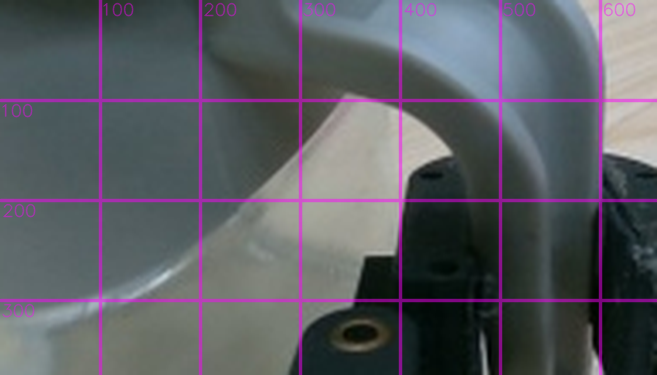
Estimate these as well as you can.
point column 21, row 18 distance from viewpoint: 0.067 m.
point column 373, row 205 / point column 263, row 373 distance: 0.053 m.
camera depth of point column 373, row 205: 0.187 m.
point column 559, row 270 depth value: 0.085 m.
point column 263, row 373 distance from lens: 0.151 m.
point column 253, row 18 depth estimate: 0.068 m.
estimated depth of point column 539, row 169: 0.073 m.
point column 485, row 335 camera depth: 0.085 m.
